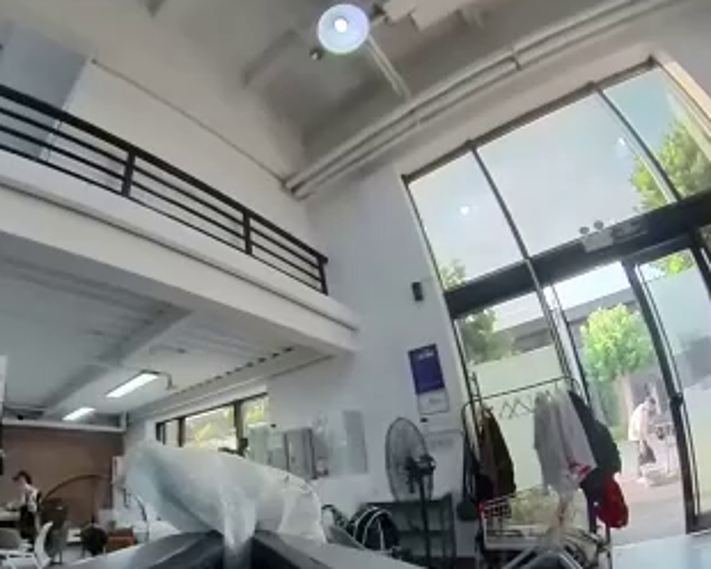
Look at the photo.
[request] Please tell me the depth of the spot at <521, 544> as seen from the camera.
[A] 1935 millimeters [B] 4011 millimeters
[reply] A
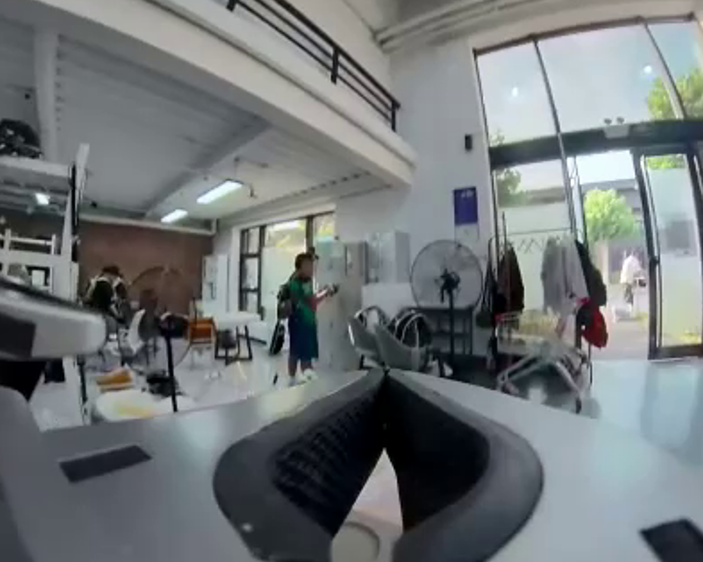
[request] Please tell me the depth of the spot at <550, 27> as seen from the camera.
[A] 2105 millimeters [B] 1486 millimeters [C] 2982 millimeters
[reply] A
